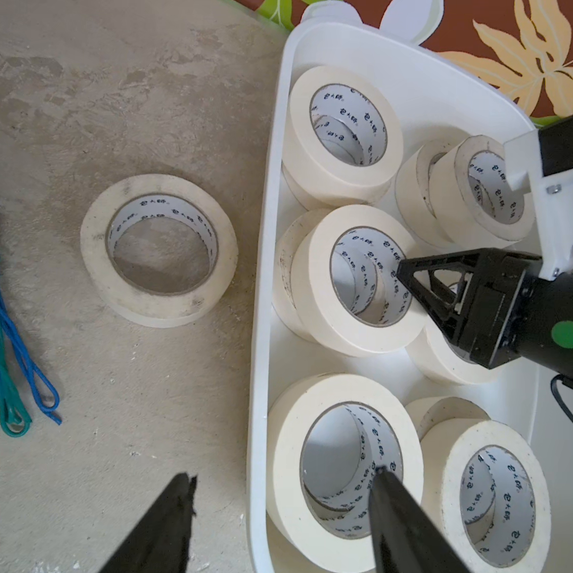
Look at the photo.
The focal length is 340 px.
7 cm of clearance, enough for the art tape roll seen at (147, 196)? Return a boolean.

false

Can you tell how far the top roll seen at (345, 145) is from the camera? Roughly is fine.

38 cm

